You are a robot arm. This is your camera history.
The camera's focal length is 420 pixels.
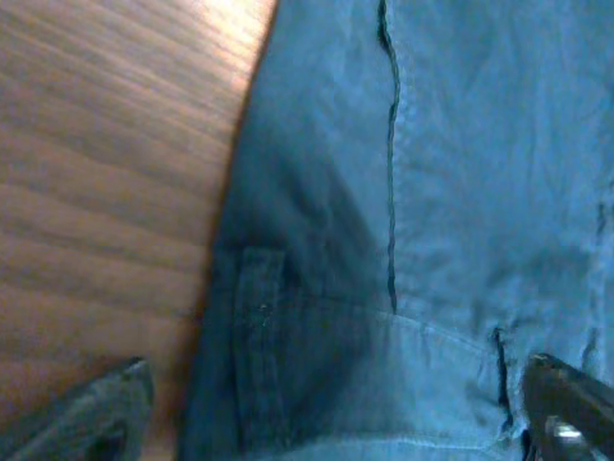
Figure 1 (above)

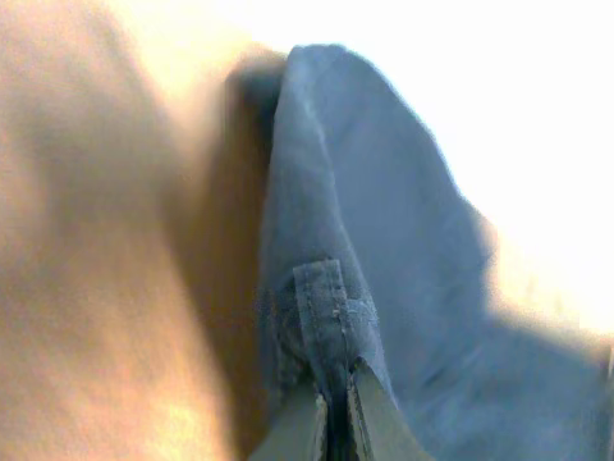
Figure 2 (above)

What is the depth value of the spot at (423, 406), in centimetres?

35.8 cm.

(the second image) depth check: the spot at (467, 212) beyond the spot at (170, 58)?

Yes.

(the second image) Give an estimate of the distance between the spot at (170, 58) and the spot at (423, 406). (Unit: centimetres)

34.4 cm.

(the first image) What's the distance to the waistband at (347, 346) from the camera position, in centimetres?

14.7 cm.

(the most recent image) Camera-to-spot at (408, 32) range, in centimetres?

33.7 cm.

